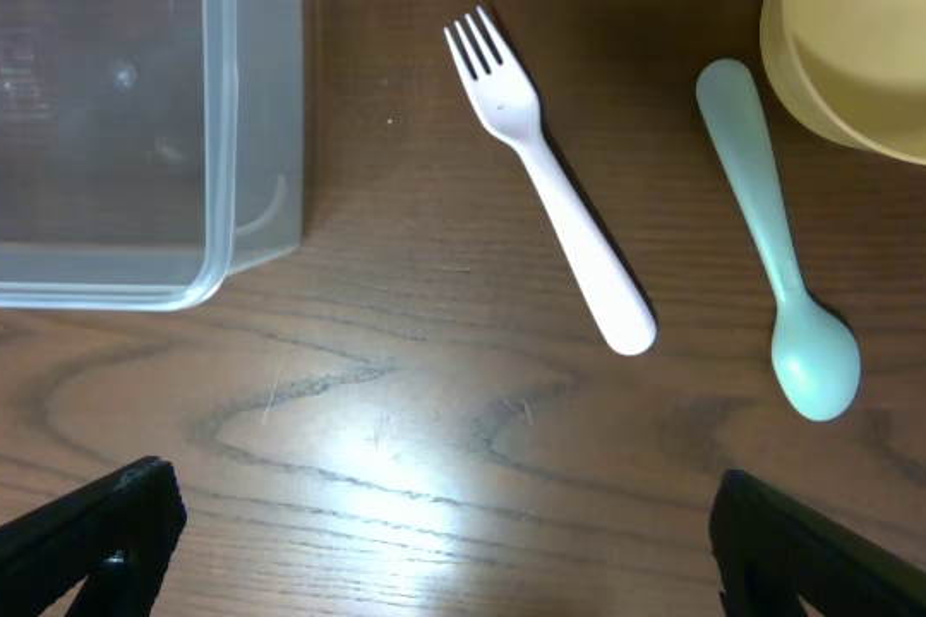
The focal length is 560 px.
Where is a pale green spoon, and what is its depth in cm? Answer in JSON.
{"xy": [777, 257], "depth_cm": 23.3}
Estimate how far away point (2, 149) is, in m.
0.269
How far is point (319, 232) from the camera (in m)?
0.259
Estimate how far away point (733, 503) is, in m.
0.089
